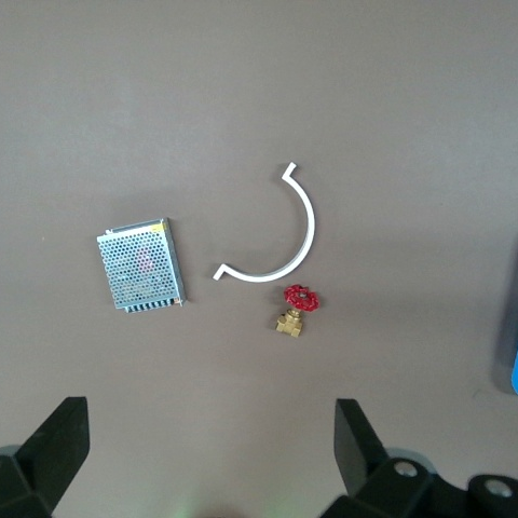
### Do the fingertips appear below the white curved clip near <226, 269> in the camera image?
Yes.

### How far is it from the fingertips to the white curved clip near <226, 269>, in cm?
About 44.2 centimeters straight-line.

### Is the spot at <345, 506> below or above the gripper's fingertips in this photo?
The spot at <345, 506> appears below the gripper's fingertips in the photo.

